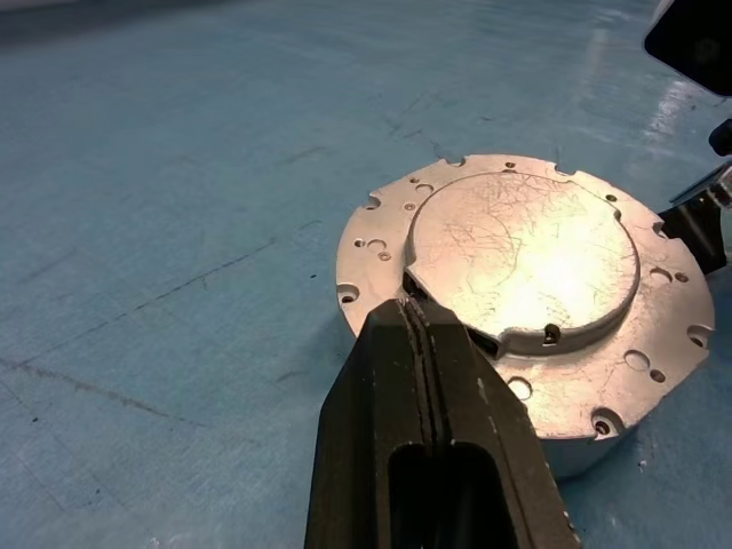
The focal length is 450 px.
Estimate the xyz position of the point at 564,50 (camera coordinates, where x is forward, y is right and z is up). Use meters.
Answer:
(0.380, 0.169, 0.193)

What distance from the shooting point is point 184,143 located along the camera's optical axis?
23.8cm

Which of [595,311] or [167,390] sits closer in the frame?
[595,311]

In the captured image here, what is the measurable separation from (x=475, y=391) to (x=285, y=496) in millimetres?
66

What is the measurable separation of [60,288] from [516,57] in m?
0.356

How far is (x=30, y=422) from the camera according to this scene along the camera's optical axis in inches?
4.78

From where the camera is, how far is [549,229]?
0.122 meters

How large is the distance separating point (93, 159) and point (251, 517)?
197 millimetres

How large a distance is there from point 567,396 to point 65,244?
183mm

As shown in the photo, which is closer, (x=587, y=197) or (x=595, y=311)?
(x=595, y=311)

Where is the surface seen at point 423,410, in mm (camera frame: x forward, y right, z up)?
(67, 9, -20)

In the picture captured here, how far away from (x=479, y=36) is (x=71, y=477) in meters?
0.434

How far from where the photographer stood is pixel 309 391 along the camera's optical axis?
131 mm

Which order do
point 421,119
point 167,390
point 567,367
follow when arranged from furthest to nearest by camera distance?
point 421,119, point 167,390, point 567,367

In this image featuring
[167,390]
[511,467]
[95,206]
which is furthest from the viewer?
[95,206]

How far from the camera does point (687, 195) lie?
0.176 m

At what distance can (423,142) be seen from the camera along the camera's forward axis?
0.249m

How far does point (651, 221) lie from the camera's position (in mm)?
133

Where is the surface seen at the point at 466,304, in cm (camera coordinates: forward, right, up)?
(10.6, 2.4, -0.6)

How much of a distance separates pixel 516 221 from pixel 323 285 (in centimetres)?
7.1

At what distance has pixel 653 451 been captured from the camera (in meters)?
0.121

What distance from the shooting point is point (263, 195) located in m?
0.205

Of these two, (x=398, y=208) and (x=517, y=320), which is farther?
(x=398, y=208)
